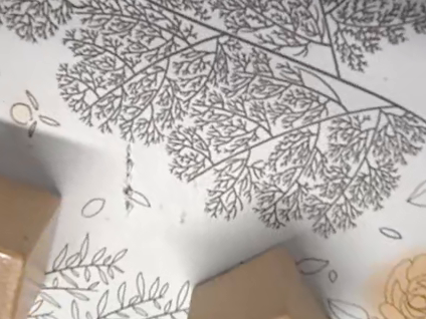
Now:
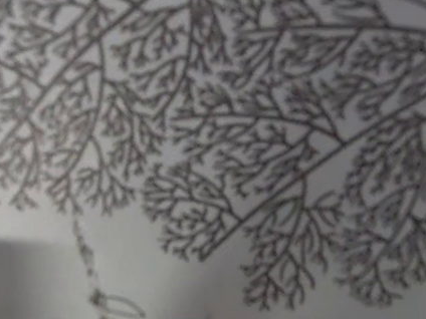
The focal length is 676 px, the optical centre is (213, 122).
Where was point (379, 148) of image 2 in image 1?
[288, 144]
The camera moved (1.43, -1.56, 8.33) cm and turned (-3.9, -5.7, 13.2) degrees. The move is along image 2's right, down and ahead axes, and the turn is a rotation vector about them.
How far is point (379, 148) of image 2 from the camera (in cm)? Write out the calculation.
Same point in image 1: (288, 144)
Lens distortion: small
With the camera's turn undone = (288, 144) rotated by (3.9, 5.7, -13.2) degrees = (354, 72)
Shift in y = 72 - 148 = -76 px
Pixels from centre = 72 - 122 = -50 px
Depth = (focal length · move down - pixels from centre · move ahead) / shift = (676 · (-1.56) - (-50) · 8.33) / (-76) = (-1054.56 - (-416.5)) / (-76) = -638.06 / (-76) = 8.4 cm
